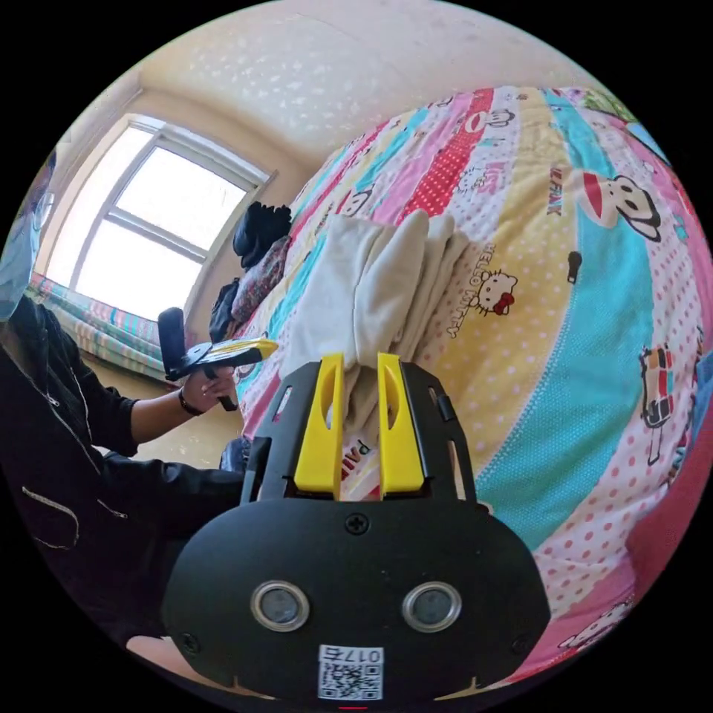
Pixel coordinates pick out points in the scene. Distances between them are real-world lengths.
Measure how far pixel (324, 184) and pixel (496, 460) are from each other.
128.3 centimetres
Measure how far pixel (533, 294) and pixel (506, 272) are from each other.
4.1 centimetres
Measure how far pixel (460, 196) and pixel (233, 422) are from each other.
188.3 centimetres
Determine whether pixel (233, 422) is located at a distance greater than 400 centimetres from the camera.
no
Pixel (460, 196) is how far from the camera?
25.7 centimetres
What's the depth of pixel (496, 460) in this frame?
14.5 centimetres
